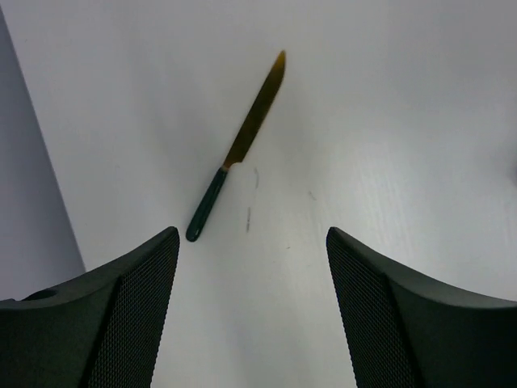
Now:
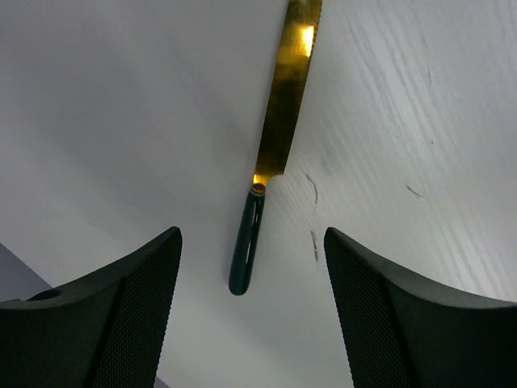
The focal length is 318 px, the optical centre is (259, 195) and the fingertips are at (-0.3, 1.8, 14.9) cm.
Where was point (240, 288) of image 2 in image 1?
[193, 236]
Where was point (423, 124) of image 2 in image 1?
[328, 154]
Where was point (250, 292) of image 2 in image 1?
[200, 241]
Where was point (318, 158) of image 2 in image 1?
[264, 160]
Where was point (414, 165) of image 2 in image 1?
[317, 181]
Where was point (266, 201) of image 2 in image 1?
[226, 179]
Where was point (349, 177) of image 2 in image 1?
[279, 178]
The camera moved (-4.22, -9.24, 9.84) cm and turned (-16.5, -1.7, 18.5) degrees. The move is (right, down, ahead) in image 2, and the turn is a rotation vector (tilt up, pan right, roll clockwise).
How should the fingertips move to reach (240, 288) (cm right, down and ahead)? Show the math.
In image 1: (193, 236)
Lens distortion: small
With the camera's turn undone = (193, 236) rotated by (16.5, 1.7, -18.5) degrees = (205, 163)
Parallax in y = 163 - 288 = -125 px
Pixels from centre = 163 - 195 = -32 px
Depth = (focal length · move down - pixels from centre · move ahead) / parallax = (318 · (-9.24) - (-32) · 9.84) / (-125) = (-2938.32 - (-314.88)) / (-125) = -2623.44 / (-125) = 21.0 cm
Right of the camera = (x - centre x) · depth / focal length = (240 - 259) · 21.0 / 318 = -1.3 cm
Down from the camera = (y - centre y) · depth / focal length = (288 - 195) · 21.0 / 318 = 6.1 cm
Offset = (right, down, depth) - fingertips = (-1.3, 6.1, 21.0) - (-0.3, 1.8, 14.9) = (-1.0, 4.3, 6.1) cm
Between the fingers? no
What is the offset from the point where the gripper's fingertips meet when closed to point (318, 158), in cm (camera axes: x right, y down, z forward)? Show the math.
In image 1: (264, 160)
Lens distortion: small
With the camera's turn undone = (264, 160) rotated by (16.5, 1.7, -18.5) degrees = (246, 62)
Parallax in y = 62 - 158 = -96 px
Pixels from centre = 62 - 195 = -133 px
Depth = (focal length · move down - pixels from centre · move ahead) / parallax = (318 · (-9.24) - (-133) · 9.84) / (-96) = (-2938.32 - (-1308.72)) / (-96) = -1629.6 / (-96) = 17.0 cm
Right of the camera = (x - centre x) · depth / focal length = (318 - 259) · 17.0 / 318 = 3.2 cm
Down from the camera = (y - centre y) · depth / focal length = (158 - 195) · 17.0 / 318 = -2.0 cm
Offset = (right, down, depth) - fingertips = (3.2, -2.0, 17.0) - (-0.3, 1.8, 14.9) = (3.5, -3.8, 2.1) cm
Between the fingers? no
